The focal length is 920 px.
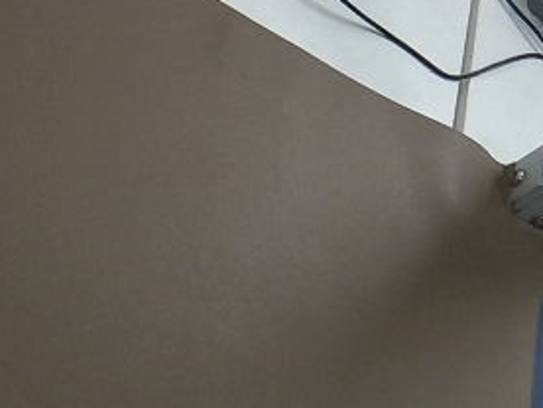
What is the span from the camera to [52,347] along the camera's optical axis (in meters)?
0.316

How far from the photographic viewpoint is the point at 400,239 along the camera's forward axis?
1.379ft

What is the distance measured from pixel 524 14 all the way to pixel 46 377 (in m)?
0.565

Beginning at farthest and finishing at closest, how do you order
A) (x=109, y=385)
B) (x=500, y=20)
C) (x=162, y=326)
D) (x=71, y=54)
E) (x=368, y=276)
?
1. (x=500, y=20)
2. (x=368, y=276)
3. (x=71, y=54)
4. (x=162, y=326)
5. (x=109, y=385)

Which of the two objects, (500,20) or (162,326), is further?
(500,20)

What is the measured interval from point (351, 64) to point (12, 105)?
12.47 inches

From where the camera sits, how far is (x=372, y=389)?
37.6cm

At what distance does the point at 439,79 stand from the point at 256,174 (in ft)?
0.995

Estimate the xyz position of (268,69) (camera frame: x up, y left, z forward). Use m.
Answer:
(0.062, 0.001, 0.424)

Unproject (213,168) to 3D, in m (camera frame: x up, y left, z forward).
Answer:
(0.015, 0.024, 0.385)

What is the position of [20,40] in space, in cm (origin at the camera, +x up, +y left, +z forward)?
(6.5, 9.9, 36.4)

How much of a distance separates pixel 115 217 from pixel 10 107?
5.7 cm

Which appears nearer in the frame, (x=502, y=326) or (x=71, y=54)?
(x=71, y=54)

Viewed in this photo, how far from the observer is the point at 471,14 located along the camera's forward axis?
2.342ft

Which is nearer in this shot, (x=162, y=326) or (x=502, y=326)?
(x=162, y=326)

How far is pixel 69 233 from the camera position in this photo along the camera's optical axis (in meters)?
0.338

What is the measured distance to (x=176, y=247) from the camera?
35.9 centimetres

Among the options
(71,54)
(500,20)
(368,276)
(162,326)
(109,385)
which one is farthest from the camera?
(500,20)

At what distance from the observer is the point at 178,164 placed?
0.376 meters

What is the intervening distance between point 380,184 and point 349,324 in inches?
3.03

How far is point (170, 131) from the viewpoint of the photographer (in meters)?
0.382

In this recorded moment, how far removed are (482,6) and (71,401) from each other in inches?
20.68

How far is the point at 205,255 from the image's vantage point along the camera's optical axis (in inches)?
14.32
